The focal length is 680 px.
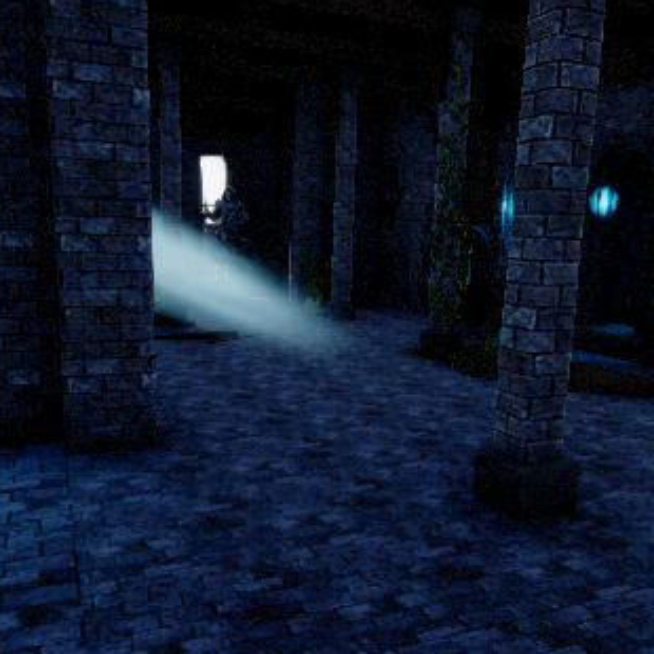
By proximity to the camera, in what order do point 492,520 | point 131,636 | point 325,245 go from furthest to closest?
point 325,245 > point 492,520 > point 131,636

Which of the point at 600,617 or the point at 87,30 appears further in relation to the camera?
the point at 87,30

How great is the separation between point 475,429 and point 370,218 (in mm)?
17430

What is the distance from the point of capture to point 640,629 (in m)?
4.32

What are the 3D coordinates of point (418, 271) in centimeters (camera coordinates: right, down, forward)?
(316, -183, 2305)

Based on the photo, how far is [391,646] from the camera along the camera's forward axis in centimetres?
411

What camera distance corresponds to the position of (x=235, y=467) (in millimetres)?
7333

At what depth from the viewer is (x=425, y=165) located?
22.6m

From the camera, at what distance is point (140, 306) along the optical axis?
7711 mm

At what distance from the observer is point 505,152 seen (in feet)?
60.7

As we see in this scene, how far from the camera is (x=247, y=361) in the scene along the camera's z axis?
13.4 metres

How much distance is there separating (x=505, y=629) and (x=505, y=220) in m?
15.1

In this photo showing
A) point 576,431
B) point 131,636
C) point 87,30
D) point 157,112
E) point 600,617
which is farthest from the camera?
point 157,112

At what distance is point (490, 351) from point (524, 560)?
31.5 ft

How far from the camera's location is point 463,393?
1113 cm

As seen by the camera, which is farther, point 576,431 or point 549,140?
point 576,431

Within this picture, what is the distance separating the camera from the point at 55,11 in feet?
23.1

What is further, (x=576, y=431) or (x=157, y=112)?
(x=157, y=112)

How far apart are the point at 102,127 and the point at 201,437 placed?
3.71 metres

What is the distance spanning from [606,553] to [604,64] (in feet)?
42.8

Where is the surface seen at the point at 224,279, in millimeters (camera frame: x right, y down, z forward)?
(-3704, -1654, 25062)

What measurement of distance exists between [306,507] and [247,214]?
19.2 meters

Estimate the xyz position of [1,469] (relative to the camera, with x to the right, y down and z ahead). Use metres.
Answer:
(-3.43, 1.53, 7.16)
